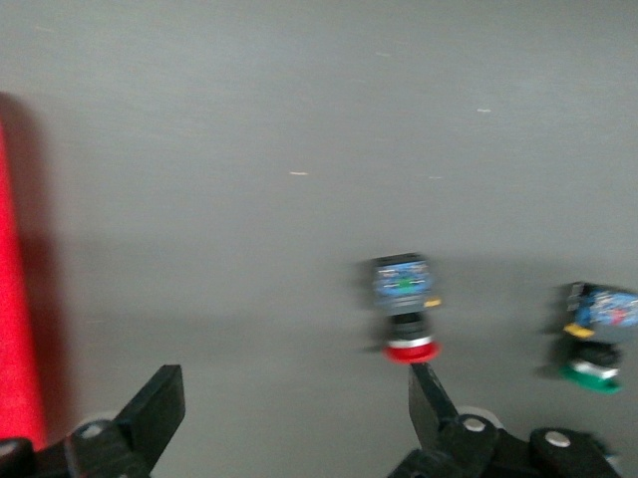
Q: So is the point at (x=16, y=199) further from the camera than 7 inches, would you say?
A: yes
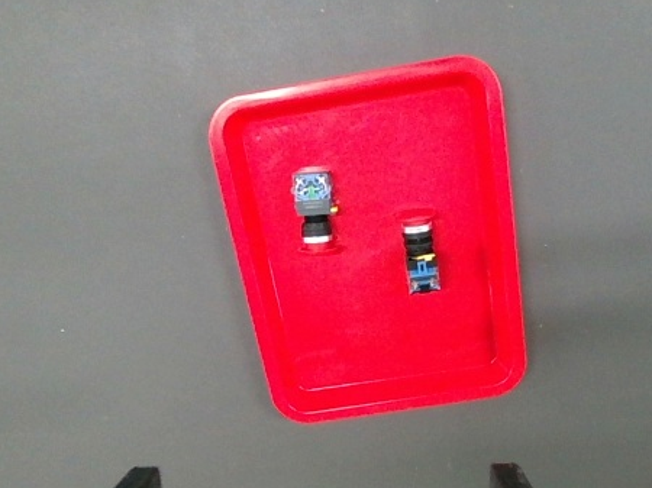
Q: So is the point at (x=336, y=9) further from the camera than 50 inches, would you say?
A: no
